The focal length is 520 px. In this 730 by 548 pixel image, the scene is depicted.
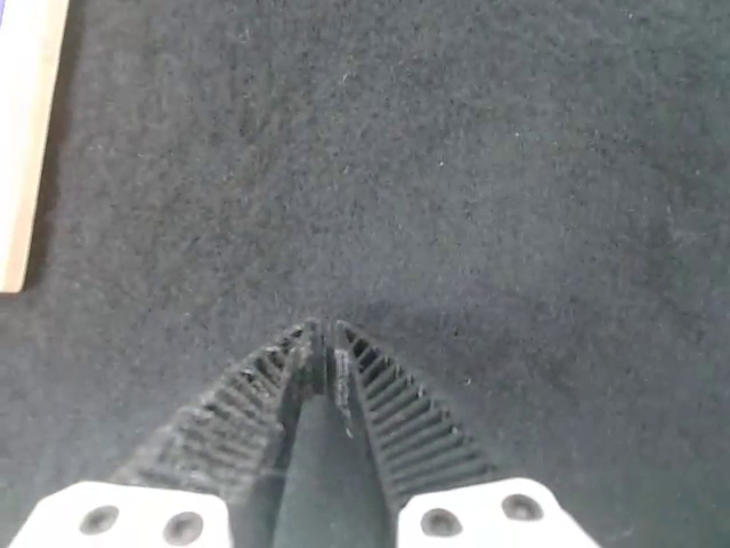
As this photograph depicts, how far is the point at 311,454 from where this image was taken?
0.132 meters

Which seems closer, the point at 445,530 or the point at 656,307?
the point at 445,530

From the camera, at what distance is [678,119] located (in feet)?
0.470

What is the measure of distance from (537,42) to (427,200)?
54 millimetres

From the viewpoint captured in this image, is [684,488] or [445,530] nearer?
[445,530]

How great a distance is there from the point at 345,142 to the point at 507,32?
55mm

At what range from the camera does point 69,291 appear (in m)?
0.134

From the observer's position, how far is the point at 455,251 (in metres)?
0.139

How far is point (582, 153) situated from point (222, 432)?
4.54 inches

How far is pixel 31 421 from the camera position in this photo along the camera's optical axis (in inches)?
5.15

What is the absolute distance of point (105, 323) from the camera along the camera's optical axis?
13.4cm

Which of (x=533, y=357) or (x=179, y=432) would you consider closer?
(x=179, y=432)

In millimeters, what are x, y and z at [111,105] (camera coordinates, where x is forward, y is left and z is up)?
(138, 65, 42)

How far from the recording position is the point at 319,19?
5.58 inches

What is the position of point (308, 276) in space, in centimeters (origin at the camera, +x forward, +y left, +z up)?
(13.7, 1.3, -0.3)

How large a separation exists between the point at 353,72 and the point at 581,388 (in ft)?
0.342

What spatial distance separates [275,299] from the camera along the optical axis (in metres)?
0.136

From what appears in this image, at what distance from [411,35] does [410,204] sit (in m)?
0.047

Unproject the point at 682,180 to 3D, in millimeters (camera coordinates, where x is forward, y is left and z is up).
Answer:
(142, -89, 23)

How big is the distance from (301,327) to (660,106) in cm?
11.5

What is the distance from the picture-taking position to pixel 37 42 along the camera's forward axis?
0.133 meters
